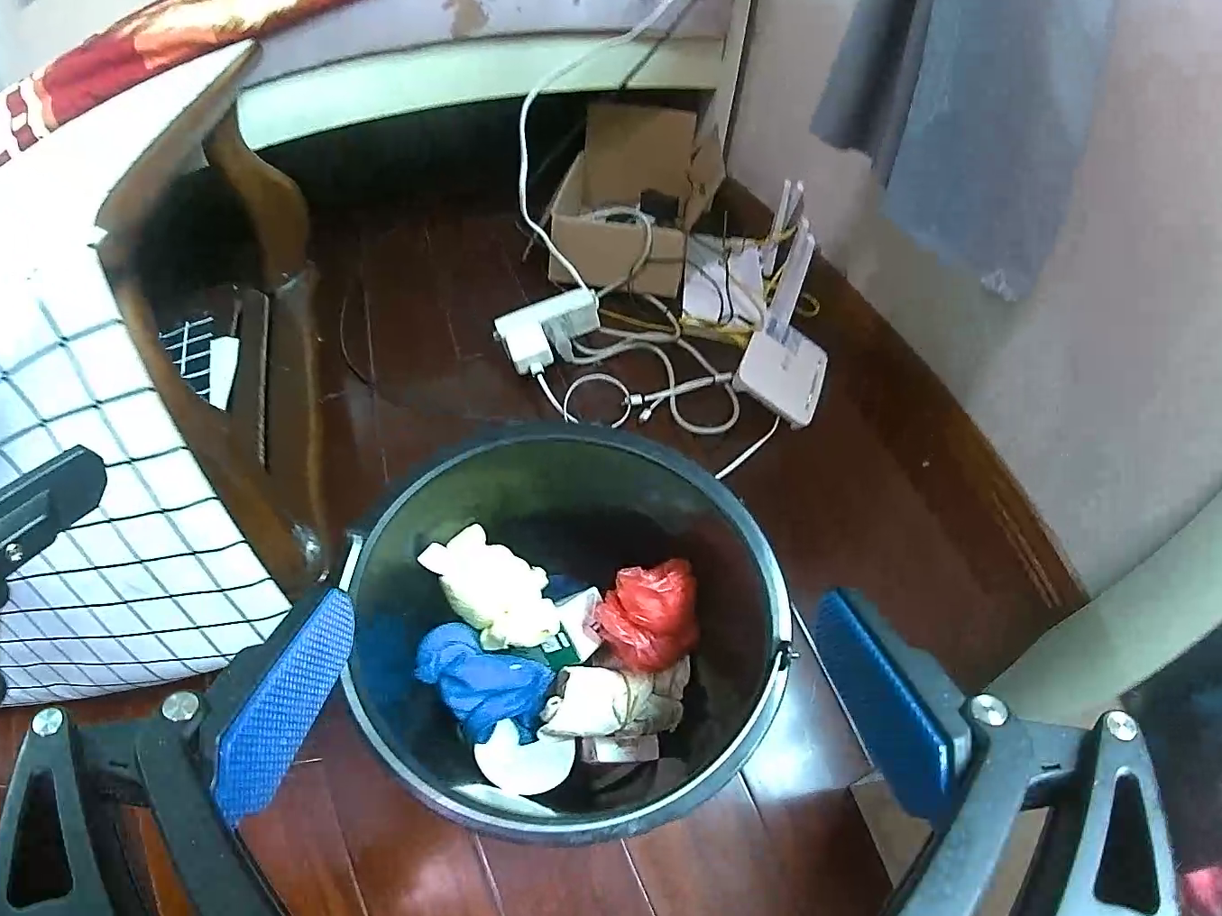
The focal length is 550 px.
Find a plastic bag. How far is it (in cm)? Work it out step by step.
Location: (644, 618)
Opposite edges: (595, 630), (694, 609)
Apparent span = sqrt((694 - 595)^2 + (630 - 609)^2) = 101 px
Real span: about 6.6 cm
Distance = focal length * real span / apparent span = 550 * 6.6 / 101 = 35.9 cm
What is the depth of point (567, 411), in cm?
65.7
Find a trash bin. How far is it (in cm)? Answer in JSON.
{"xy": [583, 500], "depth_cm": 38.1}
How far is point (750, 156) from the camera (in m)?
0.87
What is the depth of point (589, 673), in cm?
33.7
